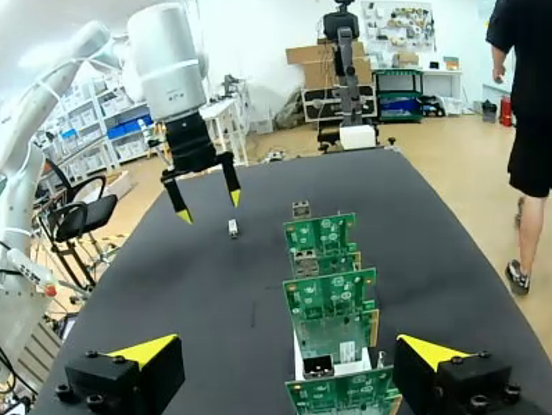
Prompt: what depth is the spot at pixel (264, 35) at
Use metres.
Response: 3.577 m

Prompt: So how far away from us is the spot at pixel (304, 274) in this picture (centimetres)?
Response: 28.6 cm

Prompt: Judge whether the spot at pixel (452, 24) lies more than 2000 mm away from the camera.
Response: yes

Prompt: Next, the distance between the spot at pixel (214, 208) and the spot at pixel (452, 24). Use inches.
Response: 183.4 in

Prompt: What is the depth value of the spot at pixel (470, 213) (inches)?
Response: 63.6 in

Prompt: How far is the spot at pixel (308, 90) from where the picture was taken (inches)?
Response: 138.9 in

